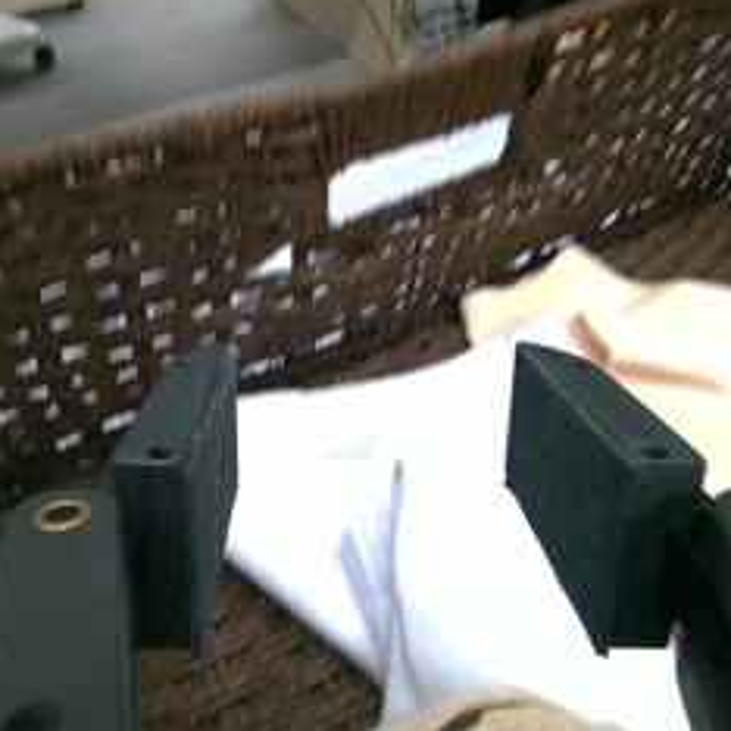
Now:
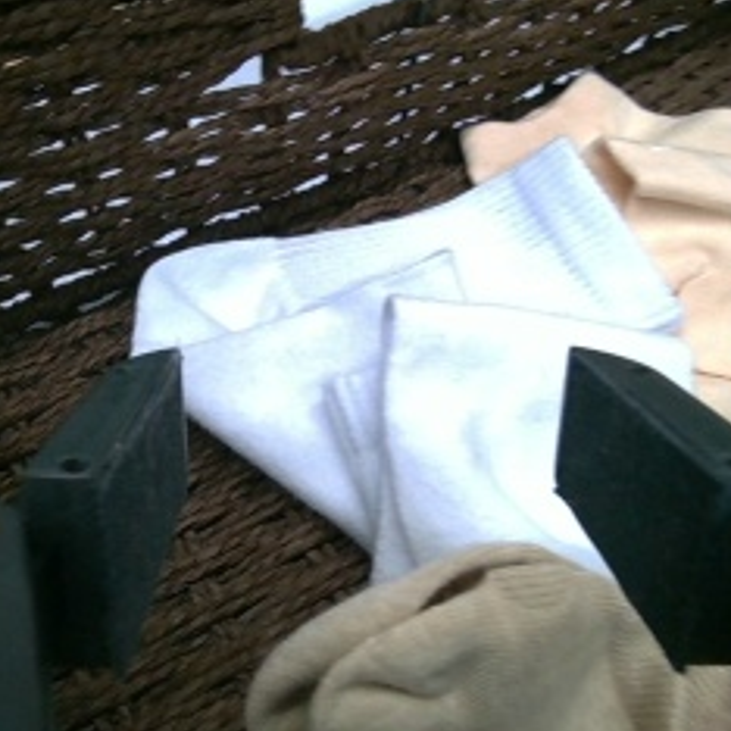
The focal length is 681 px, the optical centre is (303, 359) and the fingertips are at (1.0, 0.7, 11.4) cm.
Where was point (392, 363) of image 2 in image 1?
[401, 517]
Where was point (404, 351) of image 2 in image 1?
[412, 507]
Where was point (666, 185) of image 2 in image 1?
[638, 353]
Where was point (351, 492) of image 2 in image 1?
[365, 631]
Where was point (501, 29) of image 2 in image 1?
[494, 216]
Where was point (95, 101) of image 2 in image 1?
[156, 286]
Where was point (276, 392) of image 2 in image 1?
[300, 535]
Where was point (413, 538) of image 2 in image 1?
[419, 676]
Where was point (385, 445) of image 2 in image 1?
[396, 590]
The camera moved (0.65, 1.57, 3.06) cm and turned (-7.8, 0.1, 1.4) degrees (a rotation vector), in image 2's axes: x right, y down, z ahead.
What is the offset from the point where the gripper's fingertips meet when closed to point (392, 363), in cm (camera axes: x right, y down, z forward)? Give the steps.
In image 1: (401, 517)
Lens distortion: small
Corrected for the turn = (401, 517) rotated by (7.8, -0.1, -1.4) degrees = (400, 419)
Parallax in y = 419 − 363 = 56 px
Pixels from centre = 419 − 359 = 60 px
Depth = (focal length × move down − pixels from centre × move ahead) / parallax = (681 × 1.57 − 60 × 3.06) / 56 = (1069.17 − 183.6) / 56 = 885.57 / 56 = 15.8 cm
Right of the camera = (x − centre x) × depth / focal length = (392 − 303) × 15.8 / 681 = 2.1 cm
Down from the camera = (y − centre y) × depth / focal length = (363 − 359) × 15.8 / 681 = 0.1 cm
Offset = (right, down, depth) − fingertips = (2.1, 0.1, 15.8) − (1.0, 0.7, 11.4) = (1.1, -0.6, 4.4) cm
Would closing now pinch that exact spot? no
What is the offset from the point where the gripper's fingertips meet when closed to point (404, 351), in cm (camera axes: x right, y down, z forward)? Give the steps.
In image 1: (412, 507)
Lens distortion: small
Corrected for the turn = (412, 507) rotated by (7.8, -0.1, -1.4) degrees = (411, 409)
Parallax in y = 409 − 351 = 58 px
Pixels from centre = 409 − 359 = 50 px
Depth = (focal length × move down − pixels from centre × move ahead) / parallax = (681 × 1.57 − 50 × 3.06) / 58 = (1069.17 − 153) / 58 = 916.17 / 58 = 15.8 cm
Right of the camera = (x − centre x) × depth / focal length = (404 − 303) × 15.8 / 681 = 2.3 cm
Down from the camera = (y − centre y) × depth / focal length = (351 − 359) × 15.8 / 681 = -0.2 cm
Offset = (right, down, depth) − fingertips = (2.3, -0.2, 15.8) − (1.0, 0.7, 11.4) = (1.3, -0.9, 4.4) cm
Would closing now pinch that exact spot? no
